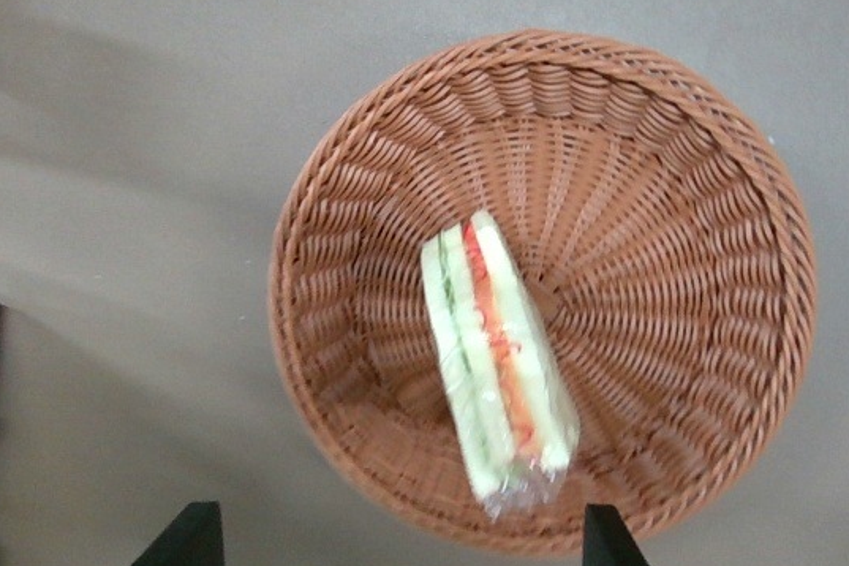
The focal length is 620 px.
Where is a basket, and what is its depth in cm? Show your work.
Position in the image: (686, 245)
Endpoints: (273, 263), (813, 324)
Size in pixels = sqrt((813 - 273)^2 + (324 - 263)^2) = 543 px
Real size ≈ 28.7 cm
Distance from the camera = focal length * real size / size in pixels = 620 * 28.7 / 543 = 32.8 cm
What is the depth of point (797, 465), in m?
0.392
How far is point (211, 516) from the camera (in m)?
0.143
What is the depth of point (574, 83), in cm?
31.0
